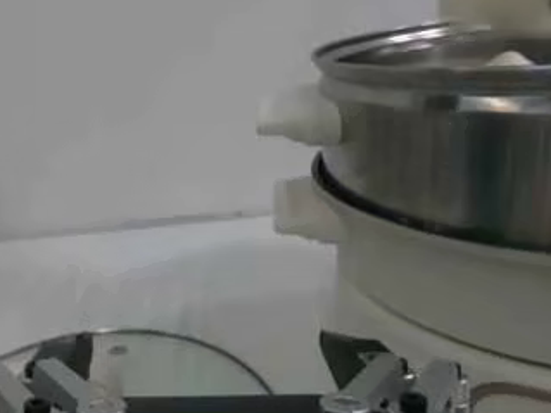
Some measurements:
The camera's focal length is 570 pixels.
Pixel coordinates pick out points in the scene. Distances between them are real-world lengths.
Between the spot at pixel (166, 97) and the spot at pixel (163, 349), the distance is 338 mm.
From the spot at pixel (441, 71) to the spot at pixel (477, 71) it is 15 mm.
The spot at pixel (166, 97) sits 673 mm from the camera.
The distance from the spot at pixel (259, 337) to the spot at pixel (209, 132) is 307 mm.
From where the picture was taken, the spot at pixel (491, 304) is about 273 mm away.
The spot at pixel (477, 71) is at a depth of 242 mm.
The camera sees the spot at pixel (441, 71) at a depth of 252 mm.
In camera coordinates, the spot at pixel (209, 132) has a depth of 692 mm.
